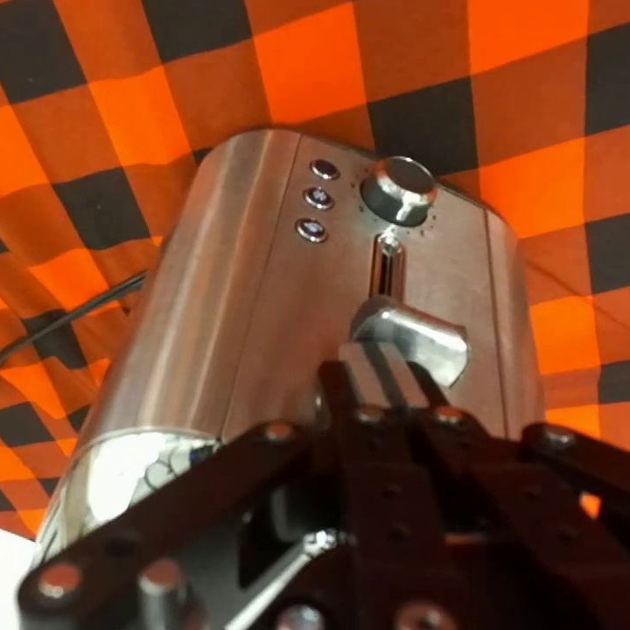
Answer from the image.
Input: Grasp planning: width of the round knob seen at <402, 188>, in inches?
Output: It's about 1.0 inches across.
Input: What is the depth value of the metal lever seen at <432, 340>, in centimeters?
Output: Roughly 17.5 centimeters.
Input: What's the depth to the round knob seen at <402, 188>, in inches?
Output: I'd say 9.3 inches.
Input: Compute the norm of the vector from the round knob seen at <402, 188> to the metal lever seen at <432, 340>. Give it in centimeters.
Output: Straight line: 8.1 centimeters.
